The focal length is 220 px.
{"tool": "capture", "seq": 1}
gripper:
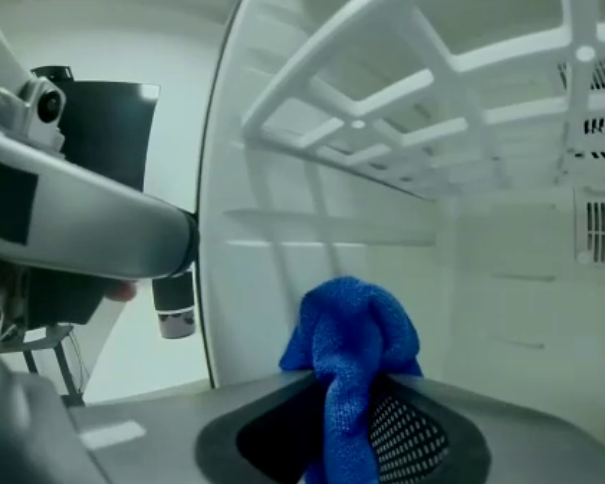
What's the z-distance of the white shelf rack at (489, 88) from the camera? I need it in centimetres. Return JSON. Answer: {"result_cm": 14.1}
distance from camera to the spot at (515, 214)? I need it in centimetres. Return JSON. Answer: {"result_cm": 13.2}
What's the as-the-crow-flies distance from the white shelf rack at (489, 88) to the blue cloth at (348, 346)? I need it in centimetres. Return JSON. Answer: {"result_cm": 26.1}
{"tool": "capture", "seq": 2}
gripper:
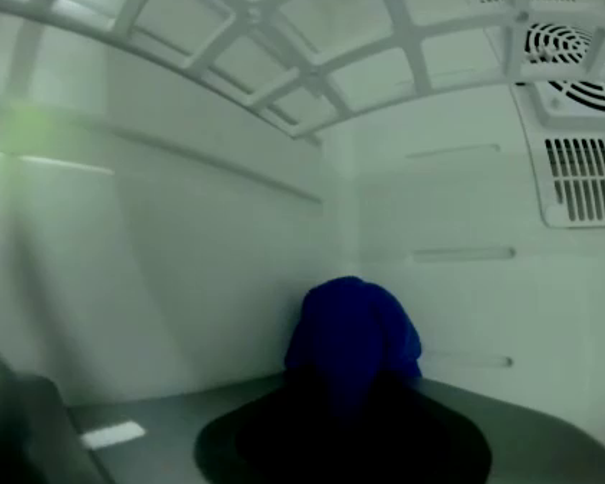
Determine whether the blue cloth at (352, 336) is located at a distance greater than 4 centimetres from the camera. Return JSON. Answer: {"result": true}
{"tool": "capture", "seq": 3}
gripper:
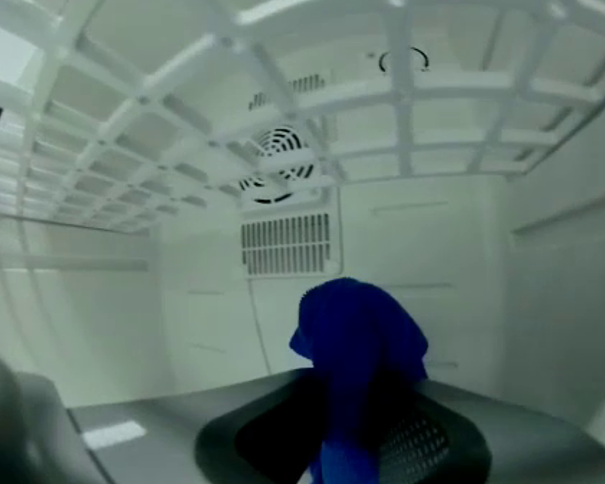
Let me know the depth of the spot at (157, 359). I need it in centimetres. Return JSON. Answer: {"result_cm": 22.8}
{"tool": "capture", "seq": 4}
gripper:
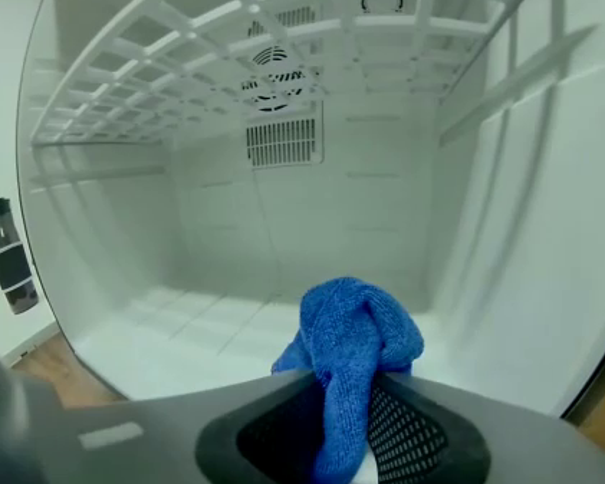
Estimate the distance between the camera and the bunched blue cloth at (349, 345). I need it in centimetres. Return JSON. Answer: {"result_cm": 8.6}
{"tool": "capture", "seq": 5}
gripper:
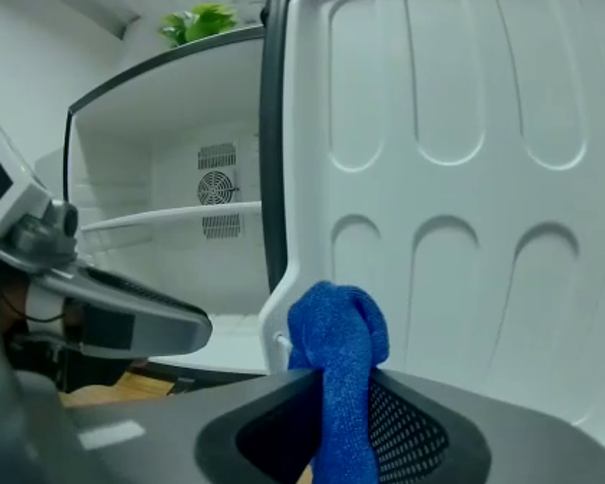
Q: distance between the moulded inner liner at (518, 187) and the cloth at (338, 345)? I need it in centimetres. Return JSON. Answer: {"result_cm": 13.0}
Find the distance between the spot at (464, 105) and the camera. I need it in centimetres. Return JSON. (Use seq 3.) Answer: {"result_cm": 12.9}
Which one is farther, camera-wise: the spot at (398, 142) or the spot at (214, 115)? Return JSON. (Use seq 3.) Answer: {"result": "spot at (214, 115)"}
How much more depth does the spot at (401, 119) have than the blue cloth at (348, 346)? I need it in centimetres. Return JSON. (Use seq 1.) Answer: {"result_cm": 6.4}
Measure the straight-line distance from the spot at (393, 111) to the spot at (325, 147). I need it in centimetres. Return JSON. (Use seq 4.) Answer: {"result_cm": 8.2}
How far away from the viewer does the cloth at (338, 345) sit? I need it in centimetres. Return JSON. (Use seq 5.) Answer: {"result_cm": 9.3}
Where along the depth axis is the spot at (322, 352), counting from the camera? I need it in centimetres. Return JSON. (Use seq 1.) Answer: {"result_cm": 8.8}
